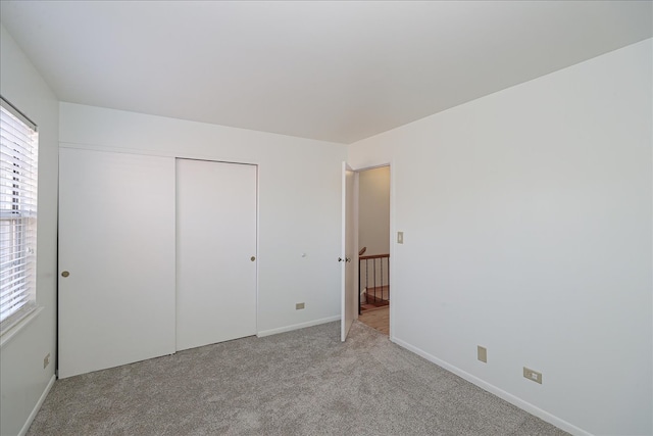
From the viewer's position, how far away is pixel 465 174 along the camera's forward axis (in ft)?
8.71

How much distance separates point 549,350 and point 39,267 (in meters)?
3.82

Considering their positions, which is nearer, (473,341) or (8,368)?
(8,368)

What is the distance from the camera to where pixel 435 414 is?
2.14m

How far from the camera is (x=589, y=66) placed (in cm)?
190

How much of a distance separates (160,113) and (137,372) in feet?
8.18

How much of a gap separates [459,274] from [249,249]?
233 centimetres

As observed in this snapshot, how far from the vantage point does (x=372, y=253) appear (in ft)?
18.8

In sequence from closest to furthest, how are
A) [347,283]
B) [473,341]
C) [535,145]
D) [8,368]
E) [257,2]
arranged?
1. [257,2]
2. [8,368]
3. [535,145]
4. [473,341]
5. [347,283]

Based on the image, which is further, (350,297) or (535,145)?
(350,297)

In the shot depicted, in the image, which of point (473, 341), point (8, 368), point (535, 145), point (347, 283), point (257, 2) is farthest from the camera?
point (347, 283)

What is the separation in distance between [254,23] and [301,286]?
3.01 m

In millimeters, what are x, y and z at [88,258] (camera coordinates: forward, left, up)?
(2707, 2208, -378)

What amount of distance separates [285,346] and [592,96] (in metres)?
3.41

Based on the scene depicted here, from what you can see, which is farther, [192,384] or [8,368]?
[192,384]

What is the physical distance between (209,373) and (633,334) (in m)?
3.15

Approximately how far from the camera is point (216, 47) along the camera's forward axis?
1780mm

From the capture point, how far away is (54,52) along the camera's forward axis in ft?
6.07

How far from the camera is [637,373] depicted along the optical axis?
1.72m

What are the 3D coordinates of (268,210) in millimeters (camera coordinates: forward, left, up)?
(3631, 717, 89)

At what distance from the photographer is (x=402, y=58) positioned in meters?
1.90

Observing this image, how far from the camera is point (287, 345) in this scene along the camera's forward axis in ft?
10.8

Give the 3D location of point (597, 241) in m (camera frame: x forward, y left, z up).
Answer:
(1.87, -1.74, -0.15)
